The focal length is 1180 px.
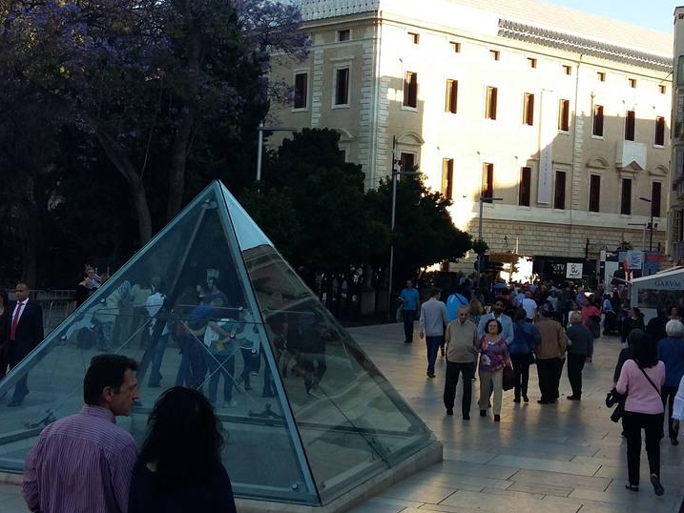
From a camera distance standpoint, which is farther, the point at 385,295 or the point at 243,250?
the point at 385,295

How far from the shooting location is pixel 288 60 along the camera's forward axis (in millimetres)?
55330

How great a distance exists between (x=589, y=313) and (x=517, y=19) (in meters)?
33.7

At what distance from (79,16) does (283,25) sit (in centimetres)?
767

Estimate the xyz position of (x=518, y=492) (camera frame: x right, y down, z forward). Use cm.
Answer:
(152, 203, 1021)

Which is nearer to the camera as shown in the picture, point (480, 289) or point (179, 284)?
point (179, 284)

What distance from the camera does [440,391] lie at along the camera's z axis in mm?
18623

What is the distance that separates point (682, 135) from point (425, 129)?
1207 centimetres

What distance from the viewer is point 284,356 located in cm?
967

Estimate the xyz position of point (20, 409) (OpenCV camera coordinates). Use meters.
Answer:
(-2.62, 1.24, 9.65)

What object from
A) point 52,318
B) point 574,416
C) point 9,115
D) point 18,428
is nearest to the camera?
point 18,428

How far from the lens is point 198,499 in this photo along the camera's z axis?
3.83m

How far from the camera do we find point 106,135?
3064 cm

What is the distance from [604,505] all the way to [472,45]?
4936cm

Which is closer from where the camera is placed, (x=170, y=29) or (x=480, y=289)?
(x=170, y=29)

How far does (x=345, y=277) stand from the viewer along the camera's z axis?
134 feet

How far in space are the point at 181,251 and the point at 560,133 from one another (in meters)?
53.4

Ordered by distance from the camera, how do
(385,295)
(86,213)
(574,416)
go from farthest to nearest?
(385,295), (86,213), (574,416)

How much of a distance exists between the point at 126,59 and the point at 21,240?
32.2 feet

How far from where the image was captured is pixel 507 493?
1014 cm

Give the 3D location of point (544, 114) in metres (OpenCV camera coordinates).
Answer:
(10.44, -7.32, 60.73)

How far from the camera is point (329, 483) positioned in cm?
903

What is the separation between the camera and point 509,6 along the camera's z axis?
5993cm
